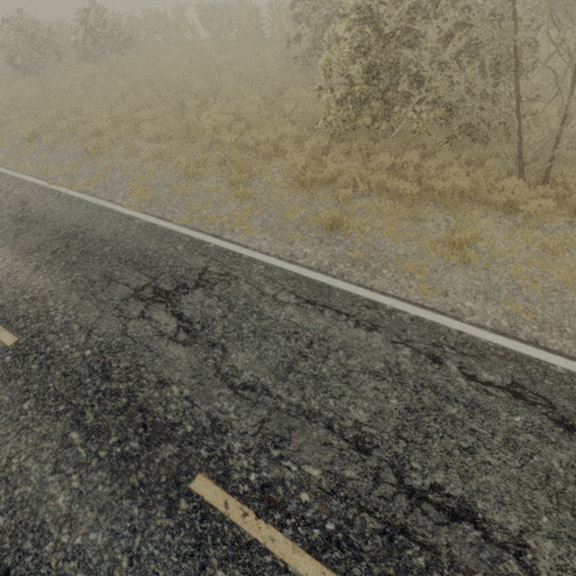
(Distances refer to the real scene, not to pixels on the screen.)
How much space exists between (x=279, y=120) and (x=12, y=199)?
752 centimetres

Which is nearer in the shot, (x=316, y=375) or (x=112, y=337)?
(x=316, y=375)

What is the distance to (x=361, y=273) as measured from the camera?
7.69 m

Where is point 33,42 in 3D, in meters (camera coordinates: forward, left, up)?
(20.39, 13.18, 12.69)

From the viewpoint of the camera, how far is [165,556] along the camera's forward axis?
475cm

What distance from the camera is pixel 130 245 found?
343 inches

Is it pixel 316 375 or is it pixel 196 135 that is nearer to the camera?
pixel 316 375

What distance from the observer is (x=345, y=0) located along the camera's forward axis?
9.61m

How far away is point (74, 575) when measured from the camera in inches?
186

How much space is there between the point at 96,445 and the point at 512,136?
10439 millimetres

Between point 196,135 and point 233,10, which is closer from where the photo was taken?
point 196,135

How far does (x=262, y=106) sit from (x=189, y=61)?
7.58 m

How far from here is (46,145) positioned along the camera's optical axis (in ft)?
45.2

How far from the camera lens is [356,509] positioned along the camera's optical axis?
4.87 metres

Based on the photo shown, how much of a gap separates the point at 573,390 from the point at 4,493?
6.91 metres

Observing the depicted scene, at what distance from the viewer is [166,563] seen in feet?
15.4

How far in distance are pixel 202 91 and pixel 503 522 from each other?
14.3 metres

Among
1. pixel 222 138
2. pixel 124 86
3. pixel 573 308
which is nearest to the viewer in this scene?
pixel 573 308

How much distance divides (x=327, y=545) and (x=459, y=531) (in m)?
1.28

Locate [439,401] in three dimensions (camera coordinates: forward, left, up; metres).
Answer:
(5.65, -1.82, -1.33)

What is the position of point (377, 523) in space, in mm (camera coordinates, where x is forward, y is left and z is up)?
(4759, -877, -2304)

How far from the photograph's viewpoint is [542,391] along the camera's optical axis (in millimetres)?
5637

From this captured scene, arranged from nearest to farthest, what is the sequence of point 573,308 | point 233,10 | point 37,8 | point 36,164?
point 573,308 < point 36,164 < point 233,10 < point 37,8
